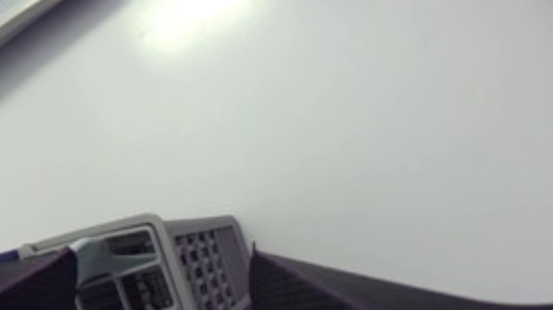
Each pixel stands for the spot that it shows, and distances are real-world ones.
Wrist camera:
Tell me the distance between the spot at (x=531, y=219) and the spot at (x=519, y=1).
132 mm
Of the spot at (x=531, y=219) and the spot at (x=47, y=163), which one is farther from the camera?
the spot at (x=47, y=163)
Where along the depth axis is the spot at (x=416, y=231), counting from the camera?
254 mm
Please report the distance between the lens and the spot at (x=424, y=181).
256 mm
Where along the depth axis is the spot at (x=128, y=256), counting from the camera?
153 mm
Please report the distance between the lens and the spot at (x=519, y=1).
254 mm
